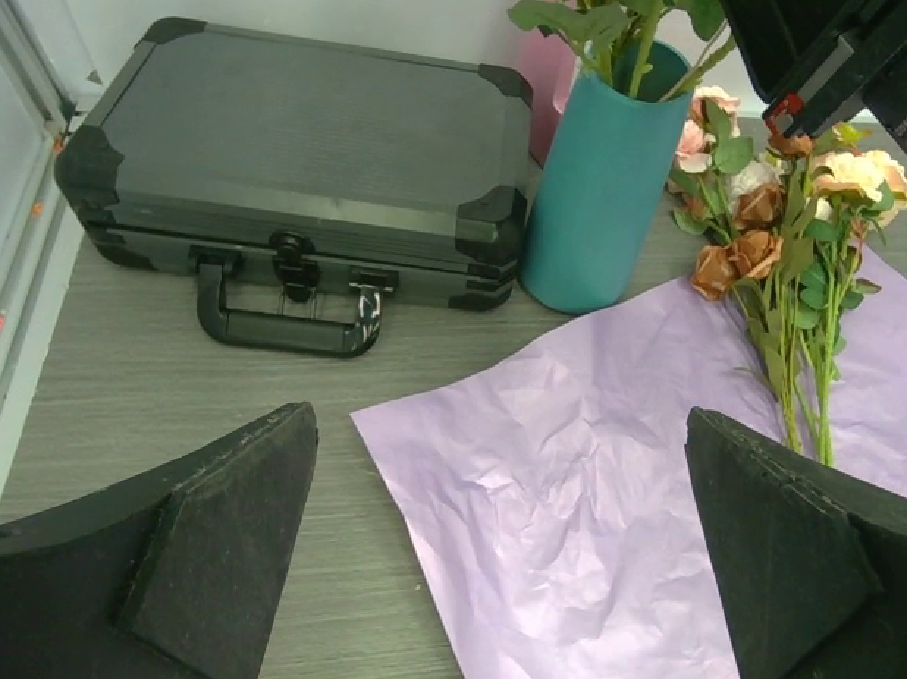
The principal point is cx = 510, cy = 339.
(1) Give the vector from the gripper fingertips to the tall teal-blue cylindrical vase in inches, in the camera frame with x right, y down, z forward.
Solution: (2.7, -5.3, 10.6)
